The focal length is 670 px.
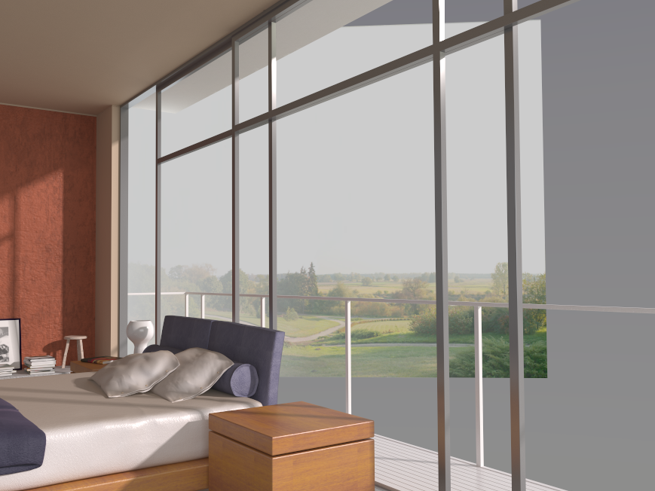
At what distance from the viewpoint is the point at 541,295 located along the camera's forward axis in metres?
23.5

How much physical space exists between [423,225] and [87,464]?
841 inches

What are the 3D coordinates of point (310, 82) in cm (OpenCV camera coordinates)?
(-60, -595, 2443)

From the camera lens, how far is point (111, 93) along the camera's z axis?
689 cm

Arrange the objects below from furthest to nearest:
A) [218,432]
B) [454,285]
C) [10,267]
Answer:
[454,285], [10,267], [218,432]

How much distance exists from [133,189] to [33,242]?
1793 cm

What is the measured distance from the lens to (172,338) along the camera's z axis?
195 inches

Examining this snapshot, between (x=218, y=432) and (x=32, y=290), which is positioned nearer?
(x=218, y=432)

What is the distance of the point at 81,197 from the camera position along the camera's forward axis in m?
7.68

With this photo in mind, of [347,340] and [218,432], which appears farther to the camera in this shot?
[347,340]

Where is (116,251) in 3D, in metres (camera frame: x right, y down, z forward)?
(-2.31, 0.06, 7.31)

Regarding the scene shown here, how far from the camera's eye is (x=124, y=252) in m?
7.33

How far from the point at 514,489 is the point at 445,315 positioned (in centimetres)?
85

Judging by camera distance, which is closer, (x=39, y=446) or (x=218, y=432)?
(x=39, y=446)

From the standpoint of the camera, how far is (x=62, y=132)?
7589mm

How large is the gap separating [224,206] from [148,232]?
297 cm

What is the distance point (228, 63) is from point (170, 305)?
63.8ft

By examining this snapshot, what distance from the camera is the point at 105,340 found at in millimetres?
7369

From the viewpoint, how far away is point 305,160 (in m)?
24.3

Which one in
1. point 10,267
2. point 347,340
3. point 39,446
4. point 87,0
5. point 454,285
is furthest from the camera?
point 454,285

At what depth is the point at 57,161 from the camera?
24.8 feet

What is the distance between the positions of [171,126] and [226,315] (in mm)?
7256

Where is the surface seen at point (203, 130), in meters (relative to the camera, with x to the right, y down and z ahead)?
(-4.58, -4.23, 24.64)
